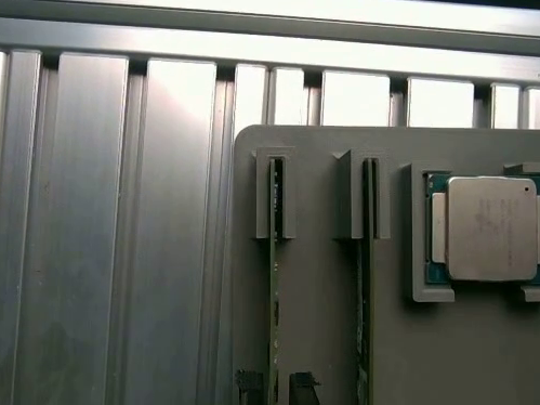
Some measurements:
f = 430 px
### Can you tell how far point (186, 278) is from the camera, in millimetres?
That's 187 millimetres.

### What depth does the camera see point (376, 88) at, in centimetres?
20.0 centimetres from the camera.

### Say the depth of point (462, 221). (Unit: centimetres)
Point (462, 221) sits about 17.5 centimetres away.

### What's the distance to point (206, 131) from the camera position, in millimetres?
193 millimetres.

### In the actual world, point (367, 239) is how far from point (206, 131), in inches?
roughly 3.4 inches

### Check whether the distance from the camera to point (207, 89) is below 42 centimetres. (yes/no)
yes

